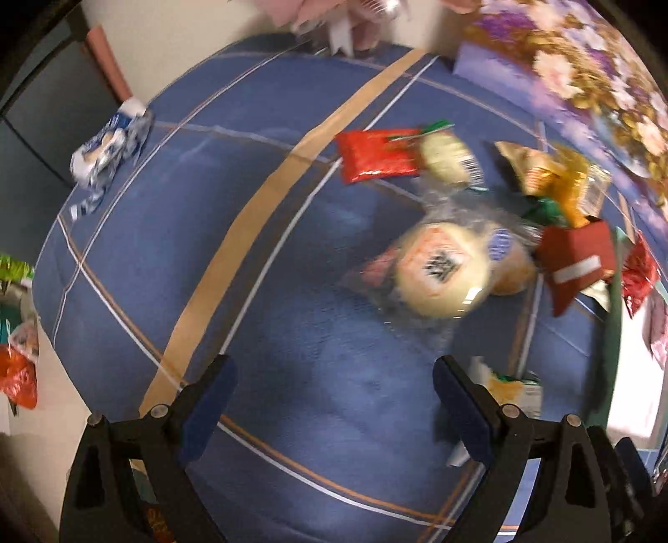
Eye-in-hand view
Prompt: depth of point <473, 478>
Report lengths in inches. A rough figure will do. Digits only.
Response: 5

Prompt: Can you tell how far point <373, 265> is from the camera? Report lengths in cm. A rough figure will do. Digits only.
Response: 14

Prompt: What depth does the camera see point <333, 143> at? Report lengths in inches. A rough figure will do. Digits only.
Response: 8

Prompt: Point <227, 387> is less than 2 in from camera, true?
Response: no

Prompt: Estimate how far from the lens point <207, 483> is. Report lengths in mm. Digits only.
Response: 130

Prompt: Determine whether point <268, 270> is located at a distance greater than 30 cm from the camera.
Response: no

